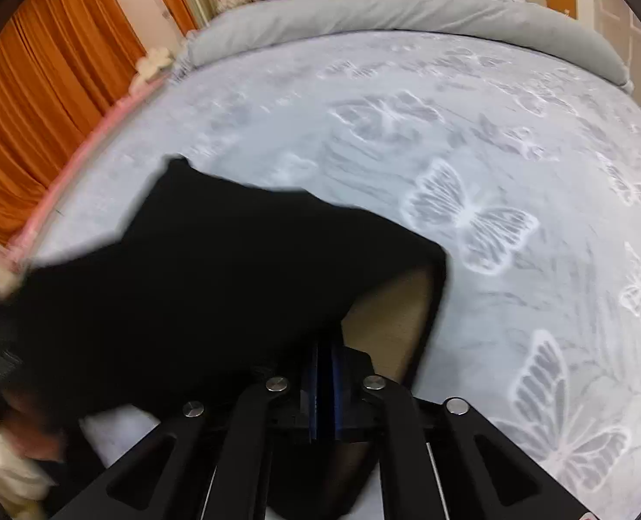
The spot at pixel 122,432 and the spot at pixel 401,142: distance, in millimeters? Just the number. 401
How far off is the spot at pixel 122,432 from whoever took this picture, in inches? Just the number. 6.3
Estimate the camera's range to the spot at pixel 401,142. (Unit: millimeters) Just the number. 252
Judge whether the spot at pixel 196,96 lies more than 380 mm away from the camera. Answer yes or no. yes
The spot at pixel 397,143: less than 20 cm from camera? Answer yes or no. no
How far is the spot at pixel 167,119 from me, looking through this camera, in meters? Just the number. 0.551
